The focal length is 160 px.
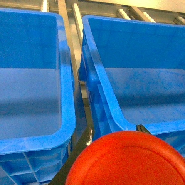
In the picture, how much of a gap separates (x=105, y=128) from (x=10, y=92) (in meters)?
0.274

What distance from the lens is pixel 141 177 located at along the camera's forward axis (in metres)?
0.059

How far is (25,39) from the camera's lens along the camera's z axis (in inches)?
15.25

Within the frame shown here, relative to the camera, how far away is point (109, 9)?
0.981 meters

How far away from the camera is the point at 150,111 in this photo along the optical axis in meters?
0.420

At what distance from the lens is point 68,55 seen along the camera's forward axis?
0.263m

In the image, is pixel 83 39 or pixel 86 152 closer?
pixel 86 152

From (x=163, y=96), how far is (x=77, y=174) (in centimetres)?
46.0

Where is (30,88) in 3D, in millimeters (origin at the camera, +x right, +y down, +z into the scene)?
(-158, -10, 410)

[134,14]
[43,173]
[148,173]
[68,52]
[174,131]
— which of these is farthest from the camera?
[134,14]

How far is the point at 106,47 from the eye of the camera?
44.2 cm

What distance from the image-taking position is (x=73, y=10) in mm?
867

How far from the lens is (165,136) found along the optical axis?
206 mm

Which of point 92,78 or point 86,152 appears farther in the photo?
point 92,78

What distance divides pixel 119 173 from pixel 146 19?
0.964 meters

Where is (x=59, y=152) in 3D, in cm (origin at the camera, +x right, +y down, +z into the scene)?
(-3.9, 7.2, 18.8)

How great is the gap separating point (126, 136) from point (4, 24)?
0.390 meters
